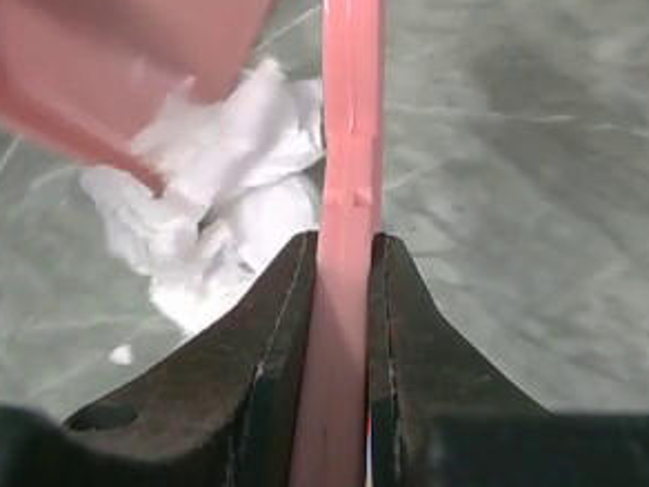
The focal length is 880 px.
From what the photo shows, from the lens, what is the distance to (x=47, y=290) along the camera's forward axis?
38.5 cm

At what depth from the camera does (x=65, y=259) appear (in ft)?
1.25

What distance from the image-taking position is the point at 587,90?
1.044ft

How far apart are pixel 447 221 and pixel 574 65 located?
0.251 ft

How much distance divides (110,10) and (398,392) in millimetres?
309

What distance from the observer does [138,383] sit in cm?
9.2

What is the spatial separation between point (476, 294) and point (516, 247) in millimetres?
24

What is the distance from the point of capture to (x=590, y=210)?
32.5 cm

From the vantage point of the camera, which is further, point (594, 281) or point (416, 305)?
point (594, 281)

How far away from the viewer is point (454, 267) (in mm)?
341

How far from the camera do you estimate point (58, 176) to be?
376 millimetres

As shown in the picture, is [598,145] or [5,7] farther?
[5,7]

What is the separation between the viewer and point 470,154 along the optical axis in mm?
333

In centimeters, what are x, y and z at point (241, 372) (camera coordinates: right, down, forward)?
(-0.8, 1.3, 9.2)

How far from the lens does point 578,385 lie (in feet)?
1.10

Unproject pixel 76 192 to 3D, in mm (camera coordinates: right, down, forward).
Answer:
(-104, -22, 375)

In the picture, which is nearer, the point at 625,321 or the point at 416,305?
the point at 416,305

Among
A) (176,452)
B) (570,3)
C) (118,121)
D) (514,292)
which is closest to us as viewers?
(176,452)

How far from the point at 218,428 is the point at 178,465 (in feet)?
0.09

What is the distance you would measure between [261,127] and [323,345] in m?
0.24

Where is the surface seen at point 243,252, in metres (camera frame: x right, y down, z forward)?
(-0.032, 0.003, 0.360)

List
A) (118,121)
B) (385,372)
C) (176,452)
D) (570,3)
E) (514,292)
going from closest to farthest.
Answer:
(176,452), (385,372), (570,3), (514,292), (118,121)

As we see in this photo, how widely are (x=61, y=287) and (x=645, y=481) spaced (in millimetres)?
371
